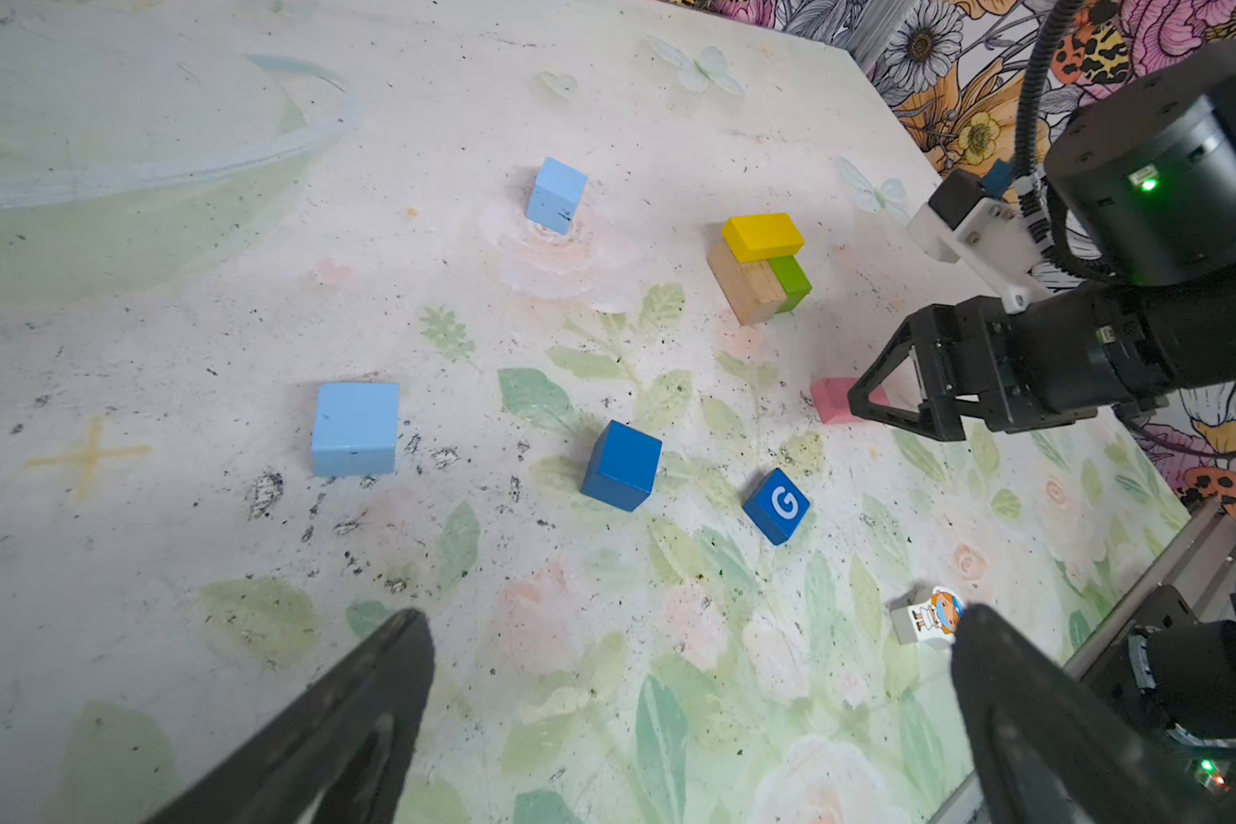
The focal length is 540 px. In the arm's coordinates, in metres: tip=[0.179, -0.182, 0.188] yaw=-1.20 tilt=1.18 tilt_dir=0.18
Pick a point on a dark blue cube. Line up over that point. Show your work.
Dark blue cube: at (622, 465)
Going straight down, the gripper lands at: (505, 730)
Gap right in the picture ≈ 0.031 m
Gap up in the picture ≈ 0.102 m
Picture right, in the arm's axes = (cos(yaw), sin(yaw)) = (cos(-1.20), sin(-1.20)) = (0.362, -0.932)
Picture up, in the arm's axes = (-sin(yaw), cos(yaw)) = (0.932, 0.362)
Move = gap right × picture right + gap up × picture up = 0.031 × (0.362, -0.932) + 0.102 × (0.932, 0.362) = (0.106, 0.008) m
Target = tip + move = (0.179, -0.182) + (0.106, 0.008) = (0.285, -0.174) m
Length of the move = √(0.106² + 0.008²) = 0.106 m
Lined up to begin with (within 0.02 m)? 0.106 ≥ 0.02, so no
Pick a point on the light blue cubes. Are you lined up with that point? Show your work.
Light blue cubes: at (355, 425)
Going straight down, the gripper lands at: (505, 730)
Gap right in the picture ≈ -0.087 m
Gap up in the picture ≈ 0.096 m
Picture right, in the arm's axes = (cos(yaw), sin(yaw)) = (cos(-1.20), sin(-1.20)) = (0.362, -0.932)
Picture up, in the arm's axes = (-sin(yaw), cos(yaw)) = (0.932, 0.362)
Move = gap right × picture right + gap up × picture up = -0.087 × (0.362, -0.932) + 0.096 × (0.932, 0.362) = (0.058, 0.116) m
Target = tip + move = (0.179, -0.182) + (0.058, 0.116) = (0.237, -0.066) m
Length of the move = √(0.058² + 0.116²) = 0.130 m
Lined up (within 0.02 m)? 0.130 ≥ 0.02, so no
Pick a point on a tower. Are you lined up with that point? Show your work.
Tower: at (757, 263)
Going straight down, the gripper lands at: (505, 730)
Gap right in the picture ≈ 0.123 m
Gap up in the picture ≈ 0.271 m
Picture right, in the arm's axes = (cos(yaw), sin(yaw)) = (cos(-1.20), sin(-1.20)) = (0.362, -0.932)
Picture up, in the arm's axes = (-sin(yaw), cos(yaw)) = (0.932, 0.362)
Move = gap right × picture right + gap up × picture up = 0.123 × (0.362, -0.932) + 0.271 × (0.932, 0.362) = (0.297, -0.017) m
Target = tip + move = (0.179, -0.182) + (0.297, -0.017) = (0.476, -0.199) m
Length of the move = √(0.297² + (-0.017)²) = 0.297 m
Lined up (within 0.02 m)? 0.297 ≥ 0.02, so no
